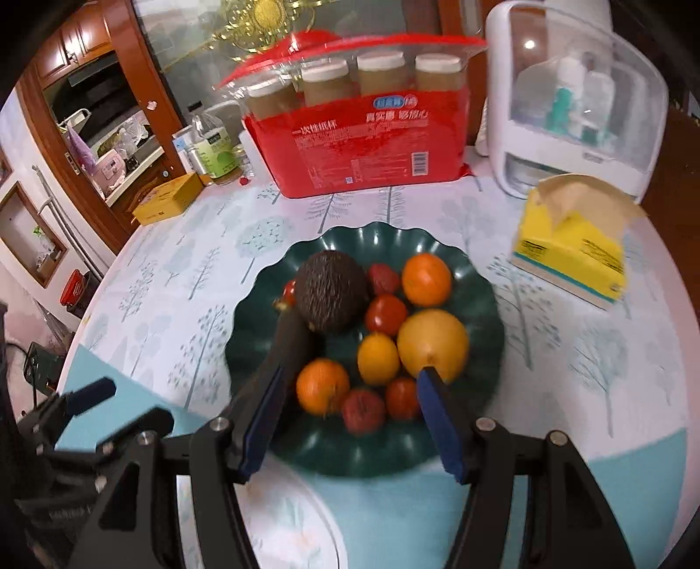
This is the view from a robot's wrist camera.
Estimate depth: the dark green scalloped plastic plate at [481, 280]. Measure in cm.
Depth: 21.5cm.
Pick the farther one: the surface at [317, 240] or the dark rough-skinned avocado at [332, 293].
That would be the surface at [317, 240].
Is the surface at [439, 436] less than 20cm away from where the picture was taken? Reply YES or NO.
YES
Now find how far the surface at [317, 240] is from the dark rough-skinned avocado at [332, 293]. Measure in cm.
roughly 10.2cm
